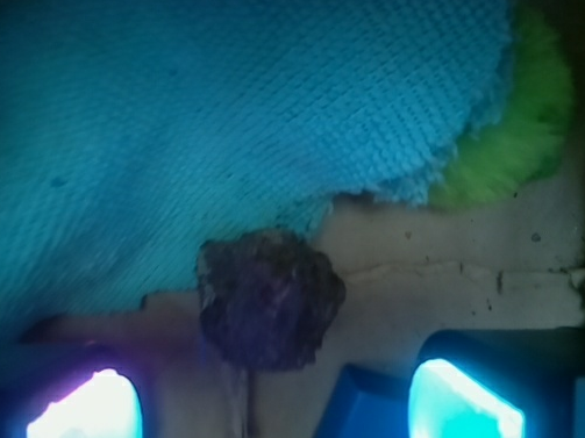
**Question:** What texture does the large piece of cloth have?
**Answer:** A fine, woven-looking texture

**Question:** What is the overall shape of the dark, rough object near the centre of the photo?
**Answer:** It is a roughly rounded lump with an uneven outline.

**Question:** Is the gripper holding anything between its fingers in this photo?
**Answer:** No object is visibly held between the gripper's fingers.

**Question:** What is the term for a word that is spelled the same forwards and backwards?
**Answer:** Such a word is called a palindrome.

**Question:** How far from the camera would you say the spot at (112,52) is, in cm? Use a full sentence.
**Answer:** The distance between the lens and the spot at (112,52) is 5.9 cm.

**Question:** Could you check which is nearer to the camera, the spot at (577,182) or the teal cloth at (200,123)? Use a full sentence.
**Answer:** Checking the spot at (577,182) against the teal cloth at (200,123), the one with less depth is the teal cloth at (200,123).

